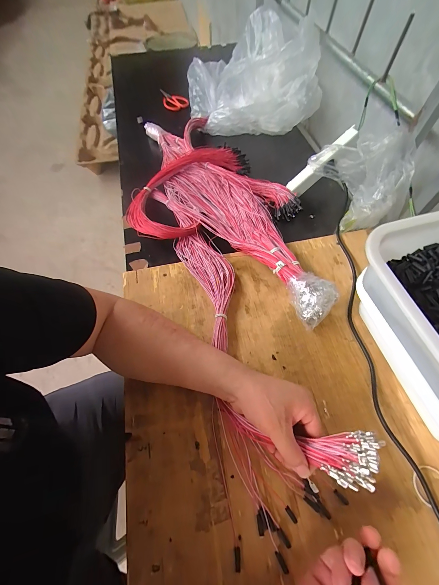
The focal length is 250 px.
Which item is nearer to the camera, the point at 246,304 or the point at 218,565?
the point at 218,565

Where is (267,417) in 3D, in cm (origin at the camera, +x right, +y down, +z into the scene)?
(5.7, 14.8, 29.0)

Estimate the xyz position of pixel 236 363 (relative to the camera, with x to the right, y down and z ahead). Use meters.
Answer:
(0.023, 0.095, 0.331)

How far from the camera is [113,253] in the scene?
144.4 cm

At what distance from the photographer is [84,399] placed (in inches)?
18.07

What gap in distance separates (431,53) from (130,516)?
92.9cm

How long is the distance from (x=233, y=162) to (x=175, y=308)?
49.8 cm

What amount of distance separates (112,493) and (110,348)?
1.033 ft

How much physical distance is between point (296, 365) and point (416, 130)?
1.578 feet

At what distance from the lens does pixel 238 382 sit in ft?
1.02

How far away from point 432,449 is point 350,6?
0.96 m

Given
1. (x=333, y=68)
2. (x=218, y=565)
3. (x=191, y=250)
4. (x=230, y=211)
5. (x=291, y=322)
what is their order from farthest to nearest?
1. (x=333, y=68)
2. (x=230, y=211)
3. (x=191, y=250)
4. (x=291, y=322)
5. (x=218, y=565)

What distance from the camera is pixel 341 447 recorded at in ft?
0.90

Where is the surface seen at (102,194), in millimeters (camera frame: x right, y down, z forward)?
(-771, -647, 1616)

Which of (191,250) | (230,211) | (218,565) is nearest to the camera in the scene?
(218,565)

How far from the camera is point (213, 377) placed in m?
0.32

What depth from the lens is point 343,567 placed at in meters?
0.24

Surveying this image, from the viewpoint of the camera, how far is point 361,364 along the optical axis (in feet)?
1.31

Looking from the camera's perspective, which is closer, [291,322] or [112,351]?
[112,351]

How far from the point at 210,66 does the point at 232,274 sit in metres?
0.90

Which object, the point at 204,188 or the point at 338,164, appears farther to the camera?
the point at 204,188

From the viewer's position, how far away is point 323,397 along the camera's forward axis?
1.243 ft

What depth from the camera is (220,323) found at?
42.2 centimetres
